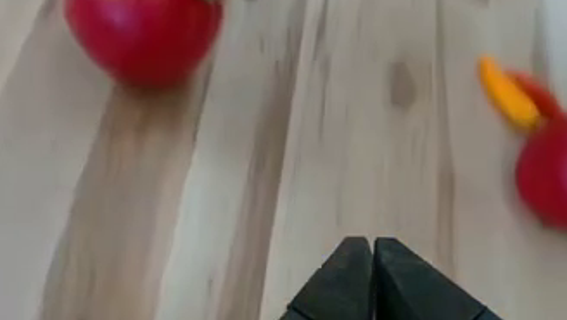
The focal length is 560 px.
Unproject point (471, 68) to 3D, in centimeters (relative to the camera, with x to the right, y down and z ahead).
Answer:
(12.1, -5.9, 35.3)

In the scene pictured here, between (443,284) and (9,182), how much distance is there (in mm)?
209

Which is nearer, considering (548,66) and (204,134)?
(204,134)

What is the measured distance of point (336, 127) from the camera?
0.30 metres

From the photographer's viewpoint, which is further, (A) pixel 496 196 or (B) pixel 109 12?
(A) pixel 496 196

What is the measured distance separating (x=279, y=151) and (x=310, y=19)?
0.304 ft

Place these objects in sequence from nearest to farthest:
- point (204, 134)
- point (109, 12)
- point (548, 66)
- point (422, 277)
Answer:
point (422, 277), point (109, 12), point (204, 134), point (548, 66)

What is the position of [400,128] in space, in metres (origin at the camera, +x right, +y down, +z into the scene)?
(0.066, -0.018, 0.313)

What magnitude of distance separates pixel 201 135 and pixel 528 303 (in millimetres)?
190

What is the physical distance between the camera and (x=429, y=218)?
0.958 ft

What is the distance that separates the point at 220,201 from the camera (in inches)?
10.35

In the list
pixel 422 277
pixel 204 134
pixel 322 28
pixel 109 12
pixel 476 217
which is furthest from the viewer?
pixel 322 28

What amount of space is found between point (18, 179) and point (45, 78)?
0.05 m

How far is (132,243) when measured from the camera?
243 millimetres

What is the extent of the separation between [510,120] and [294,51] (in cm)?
14.2

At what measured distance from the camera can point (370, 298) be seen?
0.08 metres

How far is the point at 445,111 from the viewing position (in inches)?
12.97

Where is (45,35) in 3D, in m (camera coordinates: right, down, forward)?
(-0.112, -0.059, 0.275)

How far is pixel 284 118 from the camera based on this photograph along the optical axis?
0.29 meters

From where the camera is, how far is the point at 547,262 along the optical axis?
301mm

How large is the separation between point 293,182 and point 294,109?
4.2 centimetres

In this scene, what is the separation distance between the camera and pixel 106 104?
0.880 feet

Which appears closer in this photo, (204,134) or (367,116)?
(204,134)
